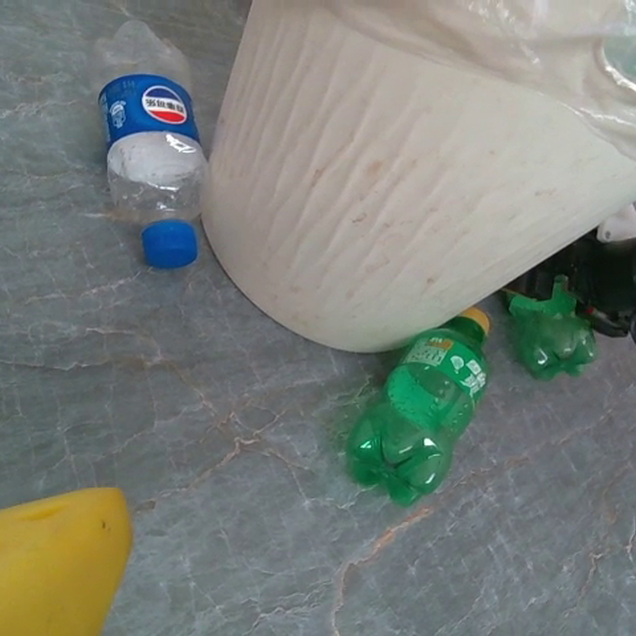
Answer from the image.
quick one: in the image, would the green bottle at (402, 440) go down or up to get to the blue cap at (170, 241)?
Up

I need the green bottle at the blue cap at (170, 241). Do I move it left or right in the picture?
Left

